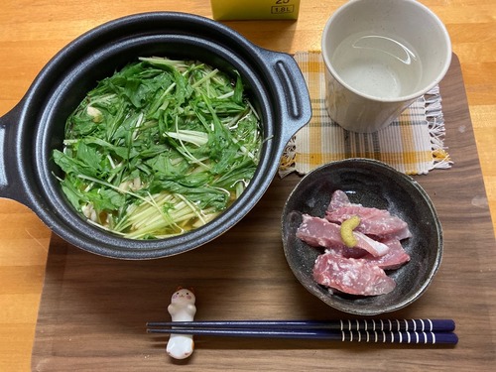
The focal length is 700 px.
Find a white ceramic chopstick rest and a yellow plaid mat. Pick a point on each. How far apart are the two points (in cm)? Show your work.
White ceramic chopstick rest: at (182, 314), depth: about 48.5 cm
Yellow plaid mat: at (380, 145), depth: about 53.6 cm
Difference in the image plane: about 19.1 cm
Depth difference = 53.6 - 48.5 = 5.1 cm
Straight-line distance = sqrt(difference in the image plane^2 + depth difference^2) = sqrt(19.1^2 + 5.1^2) = 19.8 cm
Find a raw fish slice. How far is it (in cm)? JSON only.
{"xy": [333, 236], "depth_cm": 48.8}
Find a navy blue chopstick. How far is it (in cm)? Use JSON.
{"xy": [325, 328], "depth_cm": 48.0}
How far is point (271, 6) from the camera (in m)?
0.563
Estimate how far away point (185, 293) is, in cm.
48.5
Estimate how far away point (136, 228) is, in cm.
49.0
